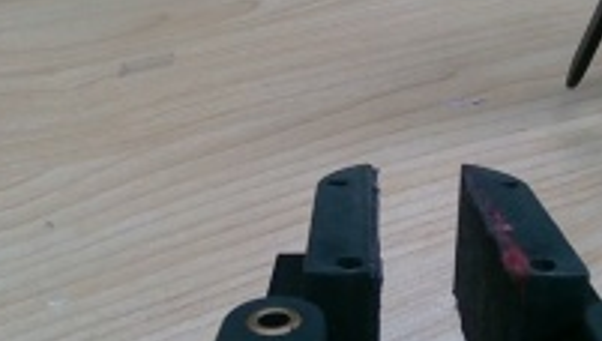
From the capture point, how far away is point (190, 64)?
26.4 centimetres

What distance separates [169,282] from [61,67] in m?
0.126

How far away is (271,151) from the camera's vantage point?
219mm

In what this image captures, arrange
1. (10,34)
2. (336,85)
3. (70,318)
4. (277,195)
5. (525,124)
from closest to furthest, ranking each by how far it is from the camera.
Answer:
(70,318) → (277,195) → (525,124) → (336,85) → (10,34)

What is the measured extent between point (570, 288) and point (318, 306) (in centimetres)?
2.9

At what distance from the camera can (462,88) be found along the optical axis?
251mm

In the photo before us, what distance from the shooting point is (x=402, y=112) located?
23.7cm

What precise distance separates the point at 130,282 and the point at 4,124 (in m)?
0.092

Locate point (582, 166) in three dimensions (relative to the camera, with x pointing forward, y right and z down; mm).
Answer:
(212, 96, -2)

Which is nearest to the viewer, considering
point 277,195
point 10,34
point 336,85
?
point 277,195

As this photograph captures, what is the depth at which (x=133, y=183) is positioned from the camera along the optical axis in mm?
207

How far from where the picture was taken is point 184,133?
0.746 ft

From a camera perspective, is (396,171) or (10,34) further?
(10,34)

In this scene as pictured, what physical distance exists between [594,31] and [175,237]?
14.7 centimetres

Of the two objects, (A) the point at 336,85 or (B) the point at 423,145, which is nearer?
(B) the point at 423,145

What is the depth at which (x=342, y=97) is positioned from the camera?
246 mm

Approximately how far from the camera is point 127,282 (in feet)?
0.575

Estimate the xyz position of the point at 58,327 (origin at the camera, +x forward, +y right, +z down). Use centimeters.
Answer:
(16.4, -6.0, 3.9)

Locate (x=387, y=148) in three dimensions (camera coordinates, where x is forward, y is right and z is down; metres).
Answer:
(0.221, 0.030, -0.008)

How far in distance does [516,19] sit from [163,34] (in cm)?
16.1

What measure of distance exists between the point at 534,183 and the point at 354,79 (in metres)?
0.085

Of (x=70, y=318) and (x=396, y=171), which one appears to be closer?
(x=70, y=318)

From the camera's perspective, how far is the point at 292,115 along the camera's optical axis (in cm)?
23.6
